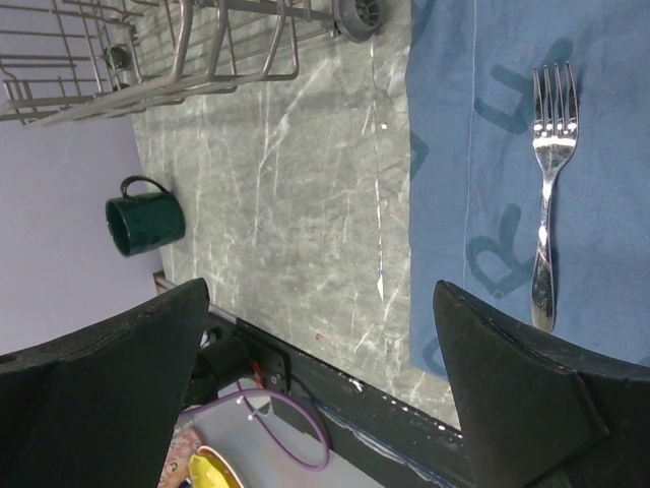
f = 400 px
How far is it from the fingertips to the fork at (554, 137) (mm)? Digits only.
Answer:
172
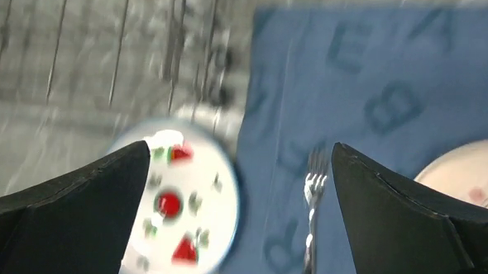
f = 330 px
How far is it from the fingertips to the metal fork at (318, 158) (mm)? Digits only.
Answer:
234
